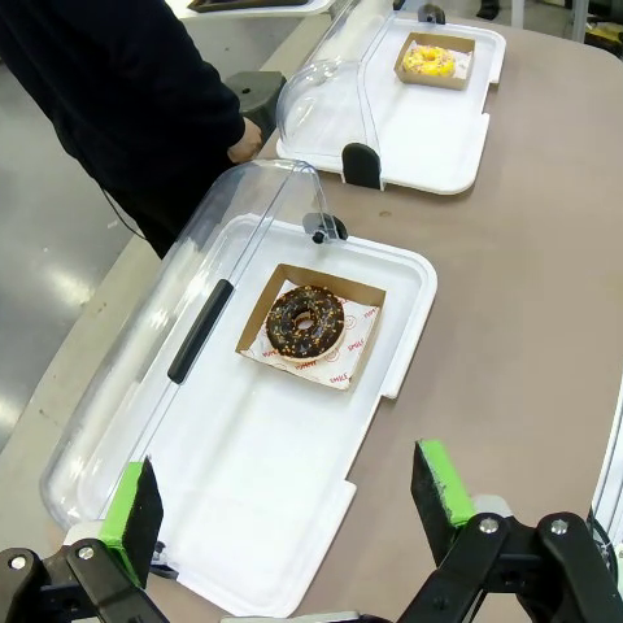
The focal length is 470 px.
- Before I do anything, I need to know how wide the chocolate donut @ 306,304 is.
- About 9.0 centimeters.
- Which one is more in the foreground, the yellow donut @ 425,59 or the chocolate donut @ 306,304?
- Looks like the chocolate donut.
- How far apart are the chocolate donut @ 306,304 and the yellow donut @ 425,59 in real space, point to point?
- Best guess: 51.7 centimeters.
